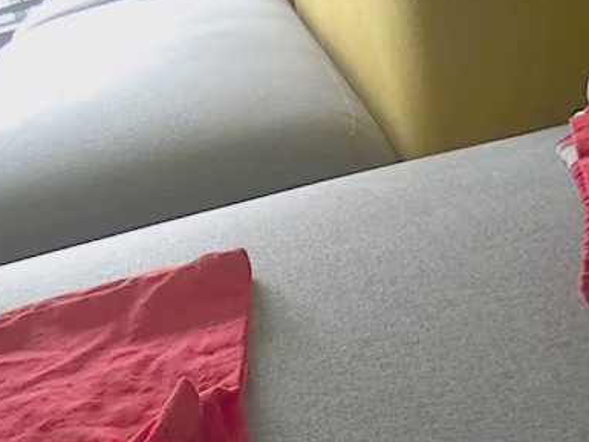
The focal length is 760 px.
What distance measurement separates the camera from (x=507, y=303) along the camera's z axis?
0.280 metres

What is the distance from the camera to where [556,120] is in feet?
1.899

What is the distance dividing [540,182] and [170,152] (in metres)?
0.355

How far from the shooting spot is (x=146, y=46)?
0.963 metres

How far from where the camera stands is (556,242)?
316 millimetres

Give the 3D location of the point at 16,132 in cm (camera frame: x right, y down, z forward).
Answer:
(-27.5, -8.5, 76.7)

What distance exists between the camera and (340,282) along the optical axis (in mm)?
322

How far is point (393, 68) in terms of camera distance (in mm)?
649

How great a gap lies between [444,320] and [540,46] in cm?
34.3

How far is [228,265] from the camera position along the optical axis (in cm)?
32.9

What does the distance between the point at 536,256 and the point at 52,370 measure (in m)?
0.202

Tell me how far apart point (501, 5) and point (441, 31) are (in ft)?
0.147

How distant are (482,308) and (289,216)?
0.147m

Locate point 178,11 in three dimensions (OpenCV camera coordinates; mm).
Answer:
(-170, -301, 1163)

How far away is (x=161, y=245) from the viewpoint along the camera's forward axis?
16.26 inches

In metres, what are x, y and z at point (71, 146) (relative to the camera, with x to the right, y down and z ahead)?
(-0.199, -0.065, 0.689)

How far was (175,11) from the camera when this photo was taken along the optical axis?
116.9 cm

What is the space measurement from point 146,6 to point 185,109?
614mm
